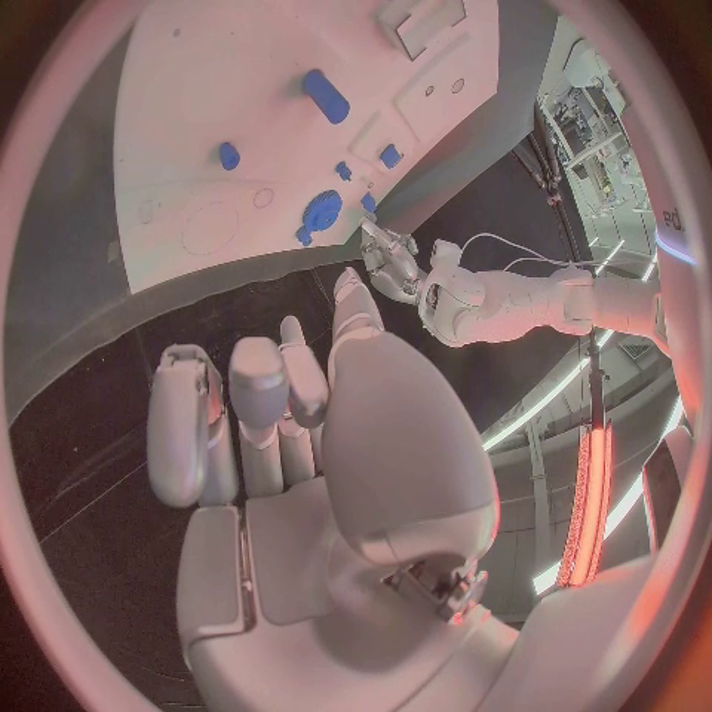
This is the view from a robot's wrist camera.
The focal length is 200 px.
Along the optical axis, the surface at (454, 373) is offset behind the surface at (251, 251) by seven hundred sixty-eight millimetres.
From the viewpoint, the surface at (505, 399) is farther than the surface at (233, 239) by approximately seven hundred eighty-six millimetres.
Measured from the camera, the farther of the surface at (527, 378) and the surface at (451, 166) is the surface at (527, 378).
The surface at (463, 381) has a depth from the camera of one thousand sixteen millimetres.
